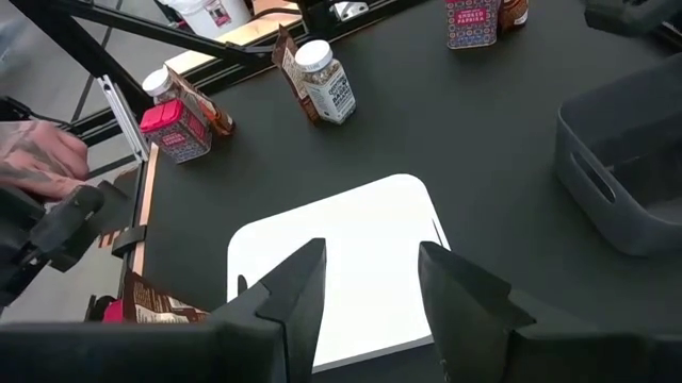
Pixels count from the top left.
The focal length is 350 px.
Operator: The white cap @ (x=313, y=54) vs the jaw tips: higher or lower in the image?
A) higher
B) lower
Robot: A)
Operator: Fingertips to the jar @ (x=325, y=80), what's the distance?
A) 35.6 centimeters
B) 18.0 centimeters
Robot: A)
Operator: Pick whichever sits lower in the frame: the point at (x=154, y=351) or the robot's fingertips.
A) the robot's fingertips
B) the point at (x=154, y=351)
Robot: B)
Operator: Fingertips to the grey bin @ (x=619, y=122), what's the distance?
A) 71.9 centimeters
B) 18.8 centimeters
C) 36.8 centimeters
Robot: C)
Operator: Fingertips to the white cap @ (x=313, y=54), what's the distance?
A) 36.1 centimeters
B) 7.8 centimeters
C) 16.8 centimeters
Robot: A)
